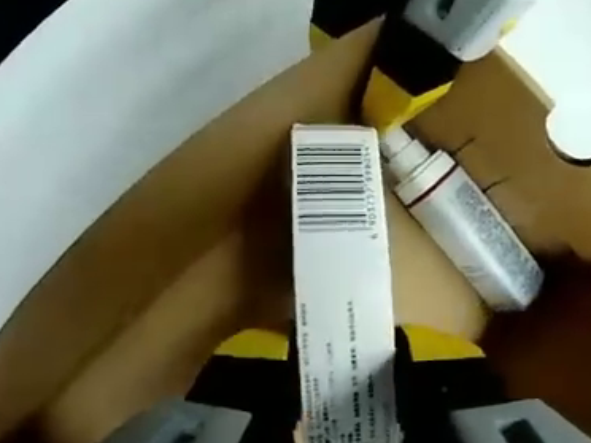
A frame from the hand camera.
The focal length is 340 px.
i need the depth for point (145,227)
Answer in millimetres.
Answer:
86mm.
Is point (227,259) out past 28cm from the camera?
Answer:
No.
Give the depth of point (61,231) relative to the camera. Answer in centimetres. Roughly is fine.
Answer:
15cm.
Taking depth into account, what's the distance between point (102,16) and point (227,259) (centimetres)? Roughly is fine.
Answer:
19cm.
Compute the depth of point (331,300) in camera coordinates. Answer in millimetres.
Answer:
96mm.
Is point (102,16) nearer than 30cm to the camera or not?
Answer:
Yes.
